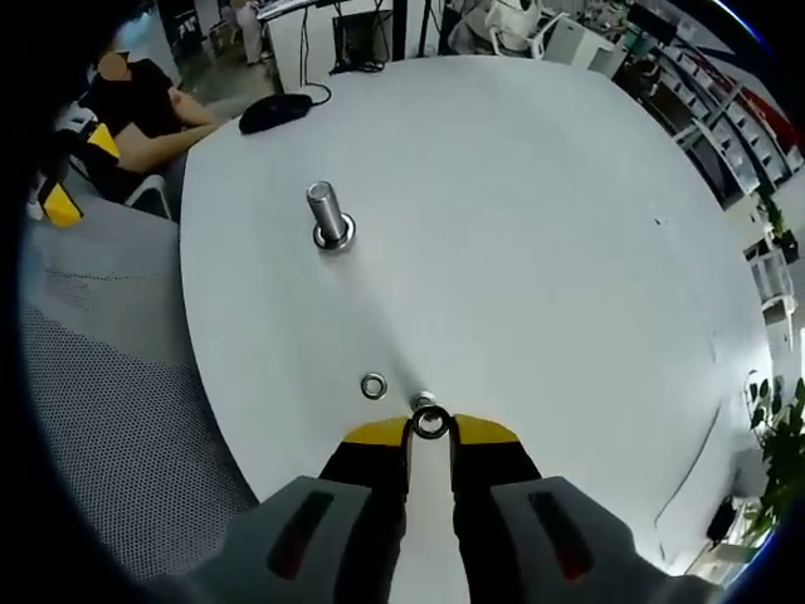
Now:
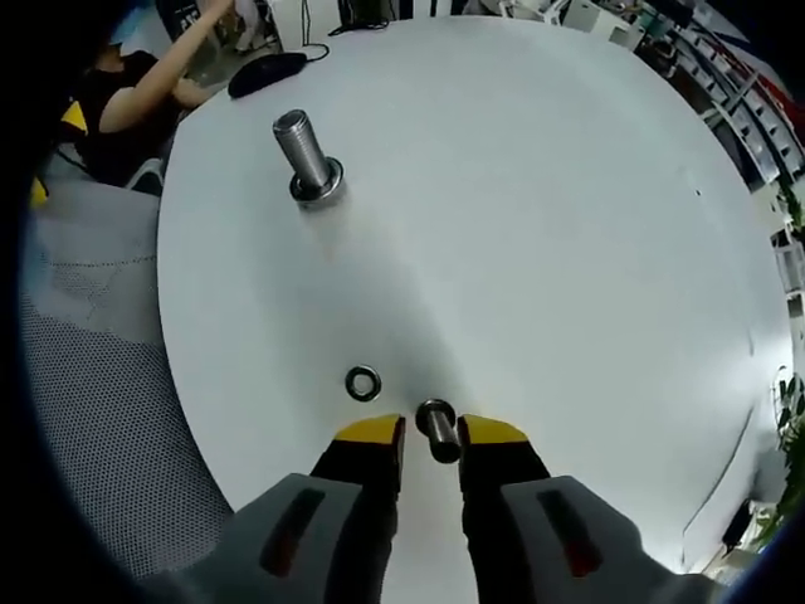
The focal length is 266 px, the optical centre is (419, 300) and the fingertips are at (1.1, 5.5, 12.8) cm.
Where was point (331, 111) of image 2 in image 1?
[338, 158]
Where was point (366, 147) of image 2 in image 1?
[370, 191]
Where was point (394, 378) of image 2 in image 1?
[397, 382]
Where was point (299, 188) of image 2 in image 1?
[322, 239]
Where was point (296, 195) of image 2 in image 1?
[318, 243]
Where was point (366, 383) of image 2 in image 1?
[376, 386]
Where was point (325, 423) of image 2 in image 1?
[339, 419]
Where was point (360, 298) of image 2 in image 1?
[370, 324]
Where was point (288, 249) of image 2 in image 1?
[311, 285]
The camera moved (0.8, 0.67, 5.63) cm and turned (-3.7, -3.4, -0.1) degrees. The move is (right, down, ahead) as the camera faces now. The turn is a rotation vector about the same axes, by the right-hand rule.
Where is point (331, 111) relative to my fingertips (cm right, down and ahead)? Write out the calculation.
Same point in image 1: (338, 158)
Lens distortion: too large to triangulate
Estimated depth ≈ 18.6 cm
Right of the camera ≈ -8.0 cm
Down from the camera ≈ -17.2 cm
Offset = (right, down, depth) − fingertips = (-8.0, -17.2, 18.6) − (1.1, 5.5, 12.8) = (-9.1, -22.7, 5.8) cm
Between the fingers? no
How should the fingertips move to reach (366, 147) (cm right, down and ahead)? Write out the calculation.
Same point in image 1: (370, 191)
Lens distortion: too large to triangulate
Estimated depth ≈ 17.4 cm
Right of the camera ≈ -4.0 cm
Down from the camera ≈ -11.6 cm
Offset = (right, down, depth) − fingertips = (-4.0, -11.6, 17.4) − (1.1, 5.5, 12.8) = (-5.1, -17.1, 4.6) cm
Between the fingers? no
